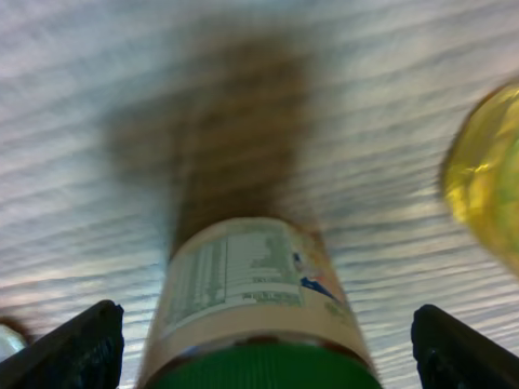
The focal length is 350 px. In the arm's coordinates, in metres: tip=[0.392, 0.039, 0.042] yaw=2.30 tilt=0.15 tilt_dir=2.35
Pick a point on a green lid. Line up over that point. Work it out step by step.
Green lid: at (269, 365)
Where the gripper would land: (260, 236)
Error right in the image ≈ -0.004 m
Error up in the image ≈ 0.010 m (measured in the arm's xy plane; from this camera angle, the point appears below the landing spot)
Image right, in the arm's axes = (cos(yaw), sin(yaw)) = (cos(2.30), sin(2.30)) = (-0.666, 0.746)
Image up, in the arm's axes = (-sin(yaw), cos(yaw)) = (-0.746, -0.666)
Move = error right * image right + error up * image up = -0.004 * (-0.666, 0.746) + 0.010 * (-0.746, -0.666) = (-0.005, -0.010) m
Goal = tip + move = (0.392, 0.039) + (-0.005, -0.010) = (0.387, 0.029) m
Length of the move = sqrt((-0.005)^2 + (-0.010)^2) = 0.011 m
Lined up already (within 0.02 m)? 0.011 < 0.02, so yes
